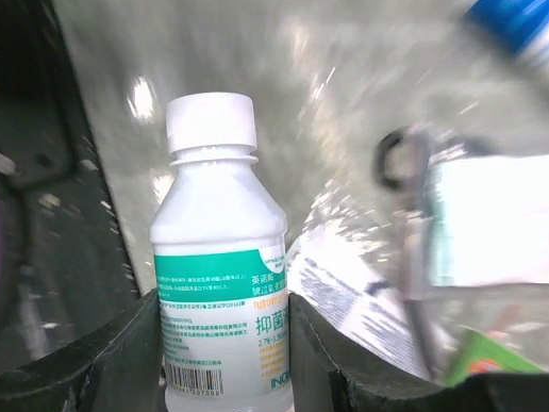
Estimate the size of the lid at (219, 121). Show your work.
Physical size ≈ 2.5 cm
Edges: (167, 123), (253, 120)
Size in pixels = √((253 − 167)² + (123 − 120)²) = 86 px
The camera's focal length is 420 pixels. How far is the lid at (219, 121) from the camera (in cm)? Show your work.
Depth = focal length × physical size / size in pixels = 420 × 2.5 / 86 = 12.2 cm
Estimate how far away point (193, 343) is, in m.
0.119
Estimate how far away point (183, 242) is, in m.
0.118
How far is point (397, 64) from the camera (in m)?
0.226
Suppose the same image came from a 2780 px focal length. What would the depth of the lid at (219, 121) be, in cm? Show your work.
Depth = focal length × physical size / size in pixels = 2780 × 2.5 / 86 = 80.8 cm
